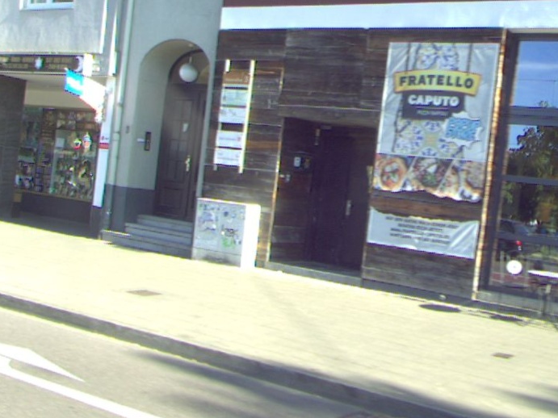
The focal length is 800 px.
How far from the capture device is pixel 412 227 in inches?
468

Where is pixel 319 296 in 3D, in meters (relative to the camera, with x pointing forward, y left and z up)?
(11.23, -0.59, -1.19)

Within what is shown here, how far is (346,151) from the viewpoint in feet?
46.0

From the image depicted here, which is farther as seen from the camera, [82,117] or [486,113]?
[82,117]

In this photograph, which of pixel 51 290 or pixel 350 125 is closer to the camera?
pixel 51 290

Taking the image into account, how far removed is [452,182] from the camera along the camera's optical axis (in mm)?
11505

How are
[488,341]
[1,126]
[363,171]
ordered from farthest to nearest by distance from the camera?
[1,126] > [363,171] > [488,341]

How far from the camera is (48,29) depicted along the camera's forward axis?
674 inches

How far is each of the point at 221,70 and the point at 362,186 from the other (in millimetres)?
3192

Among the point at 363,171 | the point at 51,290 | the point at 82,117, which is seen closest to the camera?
the point at 51,290

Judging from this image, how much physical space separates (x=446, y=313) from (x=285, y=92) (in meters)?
4.75

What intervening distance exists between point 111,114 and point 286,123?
175 inches

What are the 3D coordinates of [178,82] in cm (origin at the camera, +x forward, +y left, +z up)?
(1685, 204, 253)

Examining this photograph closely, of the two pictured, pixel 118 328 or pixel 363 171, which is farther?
pixel 363 171

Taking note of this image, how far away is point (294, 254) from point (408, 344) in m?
5.79

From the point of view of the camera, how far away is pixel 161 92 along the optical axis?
16.2 m

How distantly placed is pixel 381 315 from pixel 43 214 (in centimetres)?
1329

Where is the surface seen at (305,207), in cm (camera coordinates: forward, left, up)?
(1419, -50, 1)

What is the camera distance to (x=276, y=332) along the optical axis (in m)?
8.50

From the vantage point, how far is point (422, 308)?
11.0 m

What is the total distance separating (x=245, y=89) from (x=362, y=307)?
487cm

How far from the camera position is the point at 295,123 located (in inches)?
538

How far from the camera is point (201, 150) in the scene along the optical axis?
1558cm
